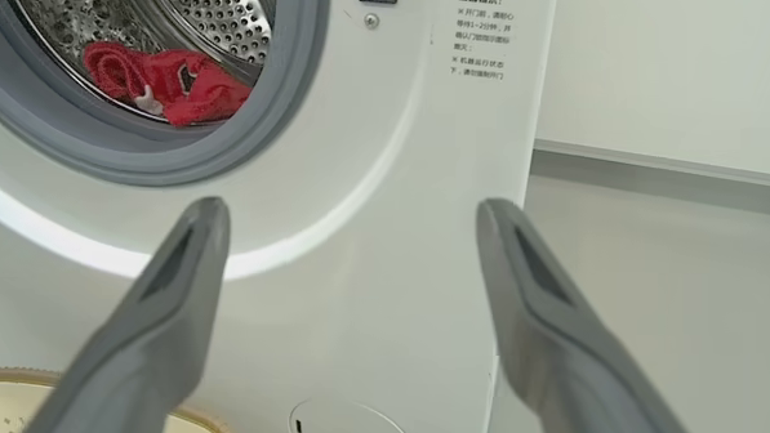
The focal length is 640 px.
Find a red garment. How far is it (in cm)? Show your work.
Location: (176, 84)
Edge pixels: (162, 115), (169, 51)
Span in pixels = √((169 − 162)² + (115 − 51)²) = 64 px
Real span ≈ 5.3 cm
Depth = focal length × real span / span in pixels = 640 × 5.3 / 64 = 53.0 cm
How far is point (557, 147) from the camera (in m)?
0.952
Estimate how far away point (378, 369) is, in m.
0.443
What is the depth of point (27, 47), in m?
0.493
